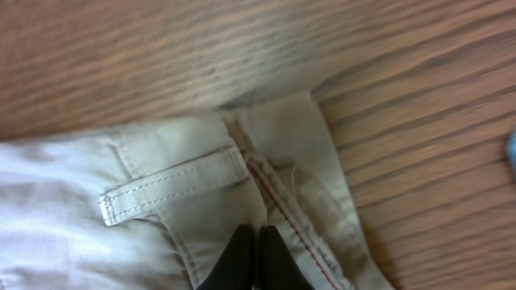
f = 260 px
Prompt: How much does the wrist need to advance for the fingertips to be even with the cloth @ (130, 197), in m? Roughly is fine. Number only.
Response: 0.03

Prompt: State the lateral offset of the cloth @ (130, 197) with respect to the gripper tips. (in m) Roughly is fine.
Response: left: 0.06

